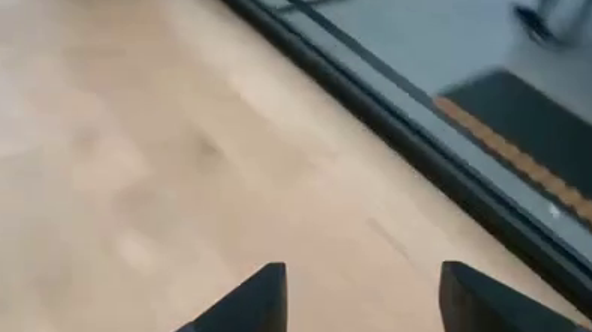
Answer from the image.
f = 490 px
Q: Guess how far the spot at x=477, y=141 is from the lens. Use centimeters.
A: About 169.3 centimeters.
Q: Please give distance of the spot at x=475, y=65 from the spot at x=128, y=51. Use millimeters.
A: Around 1897 millimeters.
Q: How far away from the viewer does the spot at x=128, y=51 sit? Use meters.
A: Looks like 0.423 meters.
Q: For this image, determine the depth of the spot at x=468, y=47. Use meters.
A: 2.157 meters, roughly.
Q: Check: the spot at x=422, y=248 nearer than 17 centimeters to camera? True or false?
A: False.
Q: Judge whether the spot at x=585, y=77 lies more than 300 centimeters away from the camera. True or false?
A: False.
